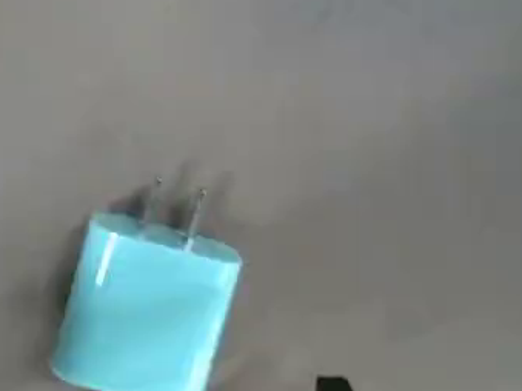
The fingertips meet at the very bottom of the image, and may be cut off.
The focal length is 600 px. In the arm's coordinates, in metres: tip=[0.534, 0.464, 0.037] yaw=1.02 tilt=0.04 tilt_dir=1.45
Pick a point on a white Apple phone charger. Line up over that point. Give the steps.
White Apple phone charger: pixel (145, 307)
Where the gripper would land: (145, 377)
Error right in the picture ~ 0.000 m
Error up in the picture ~ 0.020 m
Picture right, in the arm's axes = (cos(yaw), sin(yaw)) = (cos(1.02), sin(1.02)) = (0.523, 0.852)
Picture up, in the arm's axes = (-sin(yaw), cos(yaw)) = (-0.852, 0.523)
Move = error right * picture right + error up * picture up = 0.000 * (0.523, 0.852) + 0.020 * (-0.852, 0.523) = (-0.017, 0.010) m
New position = tip + move = (0.534, 0.464) + (-0.017, 0.010) = (0.517, 0.474) m
Distance to move = sqrt((-0.017)**2 + 0.010**2) = 0.01972 m
Already lined up (within 0.02 m)? 0.01972 < 0.02, so yes
